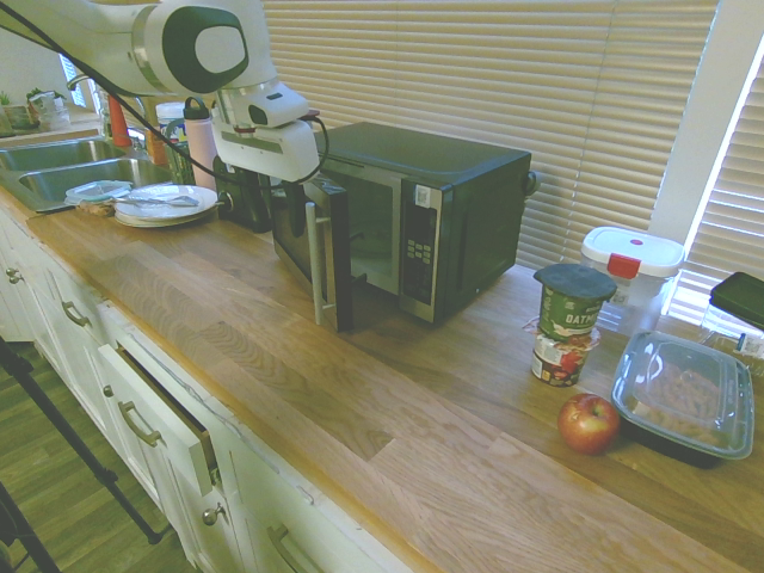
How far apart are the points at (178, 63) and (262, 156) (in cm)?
17.9
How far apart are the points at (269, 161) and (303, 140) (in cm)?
7.1
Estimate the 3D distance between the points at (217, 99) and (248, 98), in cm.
4.9
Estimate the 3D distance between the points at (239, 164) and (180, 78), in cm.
20.8
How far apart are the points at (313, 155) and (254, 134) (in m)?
0.09
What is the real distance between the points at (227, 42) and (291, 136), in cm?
12.4
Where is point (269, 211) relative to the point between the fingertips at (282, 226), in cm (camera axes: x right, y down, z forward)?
-2.6, -2.6, 2.1
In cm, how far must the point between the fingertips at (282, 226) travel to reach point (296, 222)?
5.8
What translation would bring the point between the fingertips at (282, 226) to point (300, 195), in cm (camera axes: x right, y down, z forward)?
4.0, -3.6, -6.9
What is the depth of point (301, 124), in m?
0.61
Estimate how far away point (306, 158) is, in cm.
61.9
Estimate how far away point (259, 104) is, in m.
0.59
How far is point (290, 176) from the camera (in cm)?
63.7
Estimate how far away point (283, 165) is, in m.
0.64
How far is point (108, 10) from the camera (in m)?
0.53
